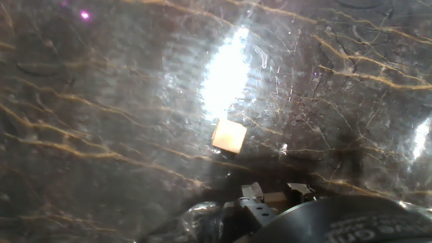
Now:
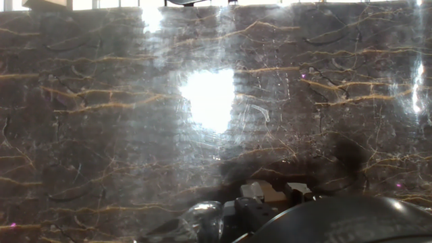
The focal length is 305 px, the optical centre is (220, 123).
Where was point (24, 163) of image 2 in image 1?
[3, 22]
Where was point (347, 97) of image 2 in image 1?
[354, 71]
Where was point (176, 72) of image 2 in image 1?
out of view
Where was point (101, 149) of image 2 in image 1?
[85, 35]
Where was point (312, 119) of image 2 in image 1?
[310, 81]
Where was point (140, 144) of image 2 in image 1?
[126, 44]
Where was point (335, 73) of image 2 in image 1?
[350, 42]
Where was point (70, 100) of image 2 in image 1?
out of view
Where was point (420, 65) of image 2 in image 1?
out of view
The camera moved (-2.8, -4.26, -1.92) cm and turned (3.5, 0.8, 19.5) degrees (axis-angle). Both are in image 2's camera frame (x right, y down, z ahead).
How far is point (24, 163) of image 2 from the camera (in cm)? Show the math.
Same point in image 1: (3, 22)
Lens distortion: small
Without the rotation = (3, 22) rotated by (-3.5, -0.8, -19.5) degrees = (-19, 119)
Shift in y = 119 − 163 = -44 px
Pixels from centre = 119 − 123 = -4 px
Depth = (focal length × move down − pixels from centre × move ahead) / shift = (305 × (-4.26) − (-4) × (-1.92)) / (-44) = (-1299.3 − 7.68) / (-44) = -1306.98 / (-44) = 29.7 cm
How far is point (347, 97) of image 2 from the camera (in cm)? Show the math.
Same point in image 1: (354, 71)
Lens distortion: small
Without the rotation = (354, 71) rotated by (-3.5, -0.8, -19.5) degrees = (326, 50)
Shift in y = 50 − 97 = -47 px
Pixels from centre = 50 − 123 = -73 px
Depth = (focal length × move down − pixels from centre × move ahead) / shift = (305 × (-4.26) − (-73) × (-1.92)) / (-47) = (-1299.3 − 140.16) / (-47) = -1439.46 / (-47) = 30.6 cm
